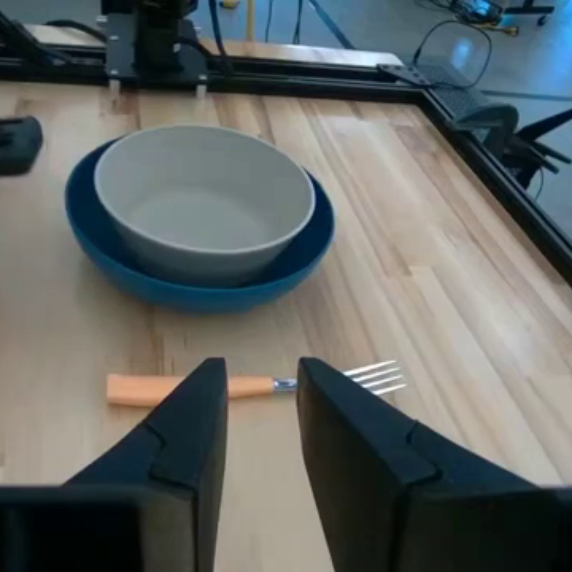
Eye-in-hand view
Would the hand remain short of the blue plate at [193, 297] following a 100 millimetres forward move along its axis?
yes
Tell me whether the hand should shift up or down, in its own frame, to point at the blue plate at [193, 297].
down
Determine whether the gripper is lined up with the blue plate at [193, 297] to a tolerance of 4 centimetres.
no
